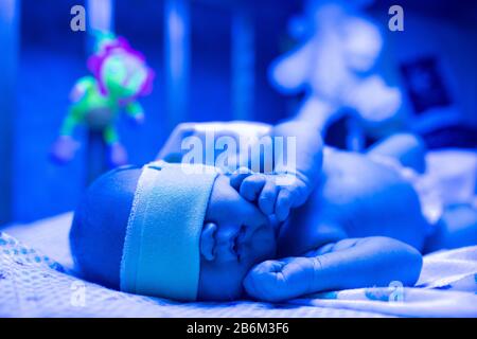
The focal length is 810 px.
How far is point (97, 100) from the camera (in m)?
0.725
